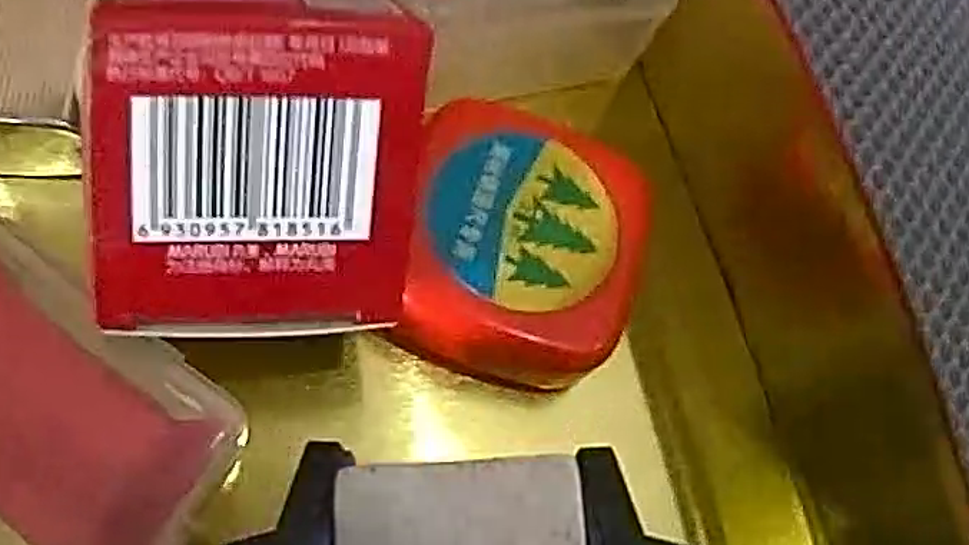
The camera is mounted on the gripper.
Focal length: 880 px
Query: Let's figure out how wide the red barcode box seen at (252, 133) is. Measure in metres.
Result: About 0.043 metres, judging by the image.
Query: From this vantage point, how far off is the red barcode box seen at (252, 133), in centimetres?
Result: Somewhere near 10.9 centimetres.
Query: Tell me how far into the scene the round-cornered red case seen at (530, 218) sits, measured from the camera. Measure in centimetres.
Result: Close to 15.3 centimetres.
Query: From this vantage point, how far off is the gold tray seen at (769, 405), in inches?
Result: The depth is 6.4 inches.
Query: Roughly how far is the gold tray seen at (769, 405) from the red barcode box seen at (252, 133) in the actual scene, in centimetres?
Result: About 11.2 centimetres apart.
